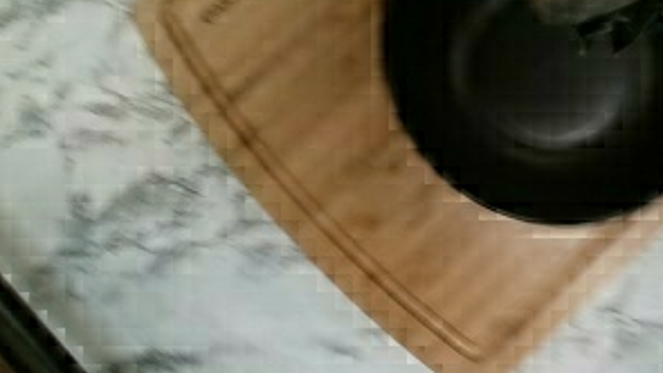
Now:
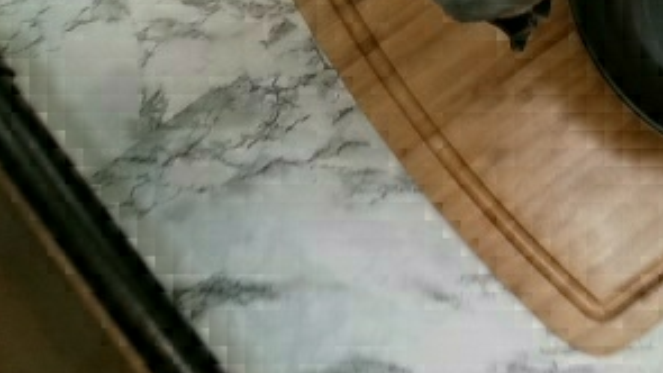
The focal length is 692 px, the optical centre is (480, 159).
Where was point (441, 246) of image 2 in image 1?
[338, 305]
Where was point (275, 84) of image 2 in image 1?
[180, 177]
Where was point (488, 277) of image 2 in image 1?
[379, 330]
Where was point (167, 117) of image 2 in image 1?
[93, 214]
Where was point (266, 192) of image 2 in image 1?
[182, 272]
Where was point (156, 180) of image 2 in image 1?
[90, 271]
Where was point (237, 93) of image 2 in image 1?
[148, 187]
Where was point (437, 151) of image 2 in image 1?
[321, 224]
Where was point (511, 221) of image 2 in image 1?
[391, 280]
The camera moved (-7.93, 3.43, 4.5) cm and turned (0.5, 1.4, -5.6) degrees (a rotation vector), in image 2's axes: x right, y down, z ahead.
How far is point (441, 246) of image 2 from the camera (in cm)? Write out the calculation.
In image 1: (338, 305)
Lens distortion: small
With the camera's turn undone = (338, 305) rotated by (-0.5, -1.4, 5.6) degrees = (306, 297)
Shift in x = 306 − 441 = -135 px
Pixels from centre = 306 − 480 = -174 px
Depth = (focal length × move right − pixels from centre × move ahead) / shift = (692 × (-7.93) − (-174) × 4.5) / (-135) = (-5487.56 − (-783)) / (-135) = -4704.56 / (-135) = 34.8 cm
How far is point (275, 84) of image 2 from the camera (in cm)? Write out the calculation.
In image 1: (180, 177)
Lens distortion: small
With the camera's turn undone = (180, 177) rotated by (-0.5, -1.4, 5.6) degrees = (159, 153)
Shift in x = 159 − 275 = -116 px
Pixels from centre = 159 − 480 = -321 px
Depth = (focal length × move right − pixels from centre × move ahead) / shift = (692 × (-7.93) − (-321) × 4.5) / (-116) = (-5487.56 − (-1444.5)) / (-116) = -4043.06 / (-116) = 34.9 cm
